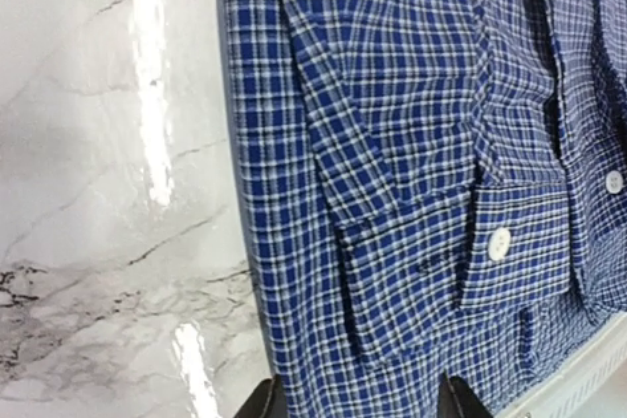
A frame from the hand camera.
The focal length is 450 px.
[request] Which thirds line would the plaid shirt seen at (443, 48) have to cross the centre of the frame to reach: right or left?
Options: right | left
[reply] left
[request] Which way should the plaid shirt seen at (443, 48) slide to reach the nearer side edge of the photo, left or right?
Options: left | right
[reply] right
